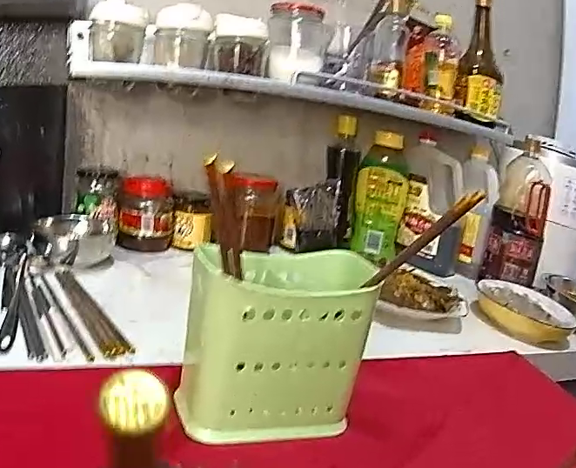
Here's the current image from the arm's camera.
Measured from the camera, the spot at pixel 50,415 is 0.365 m away.
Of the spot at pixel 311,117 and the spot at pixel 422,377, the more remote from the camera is the spot at pixel 311,117.
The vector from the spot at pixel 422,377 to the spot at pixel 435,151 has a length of 0.566 m.
